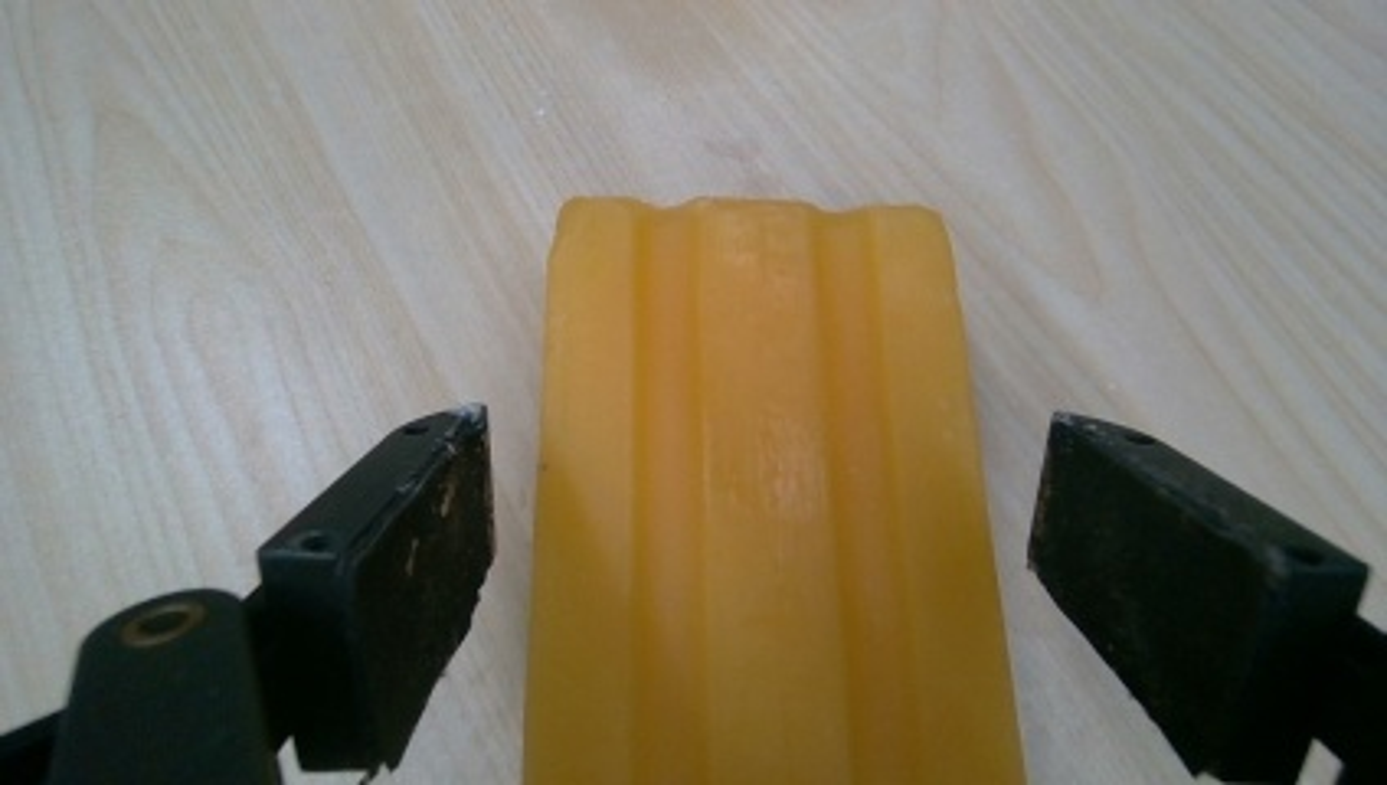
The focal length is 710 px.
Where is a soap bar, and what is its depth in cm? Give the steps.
Location: (767, 639)
Edge pixels: (538, 492), (983, 492)
Size in pixels = 983 - 538 = 445 px
True size ~ 7.3 cm
Distance from the camera = focal length * true size / size in pixels = 710 * 7.3 / 445 = 11.6 cm
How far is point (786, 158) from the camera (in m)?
0.17
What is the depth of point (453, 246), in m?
0.15
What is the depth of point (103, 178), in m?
0.15
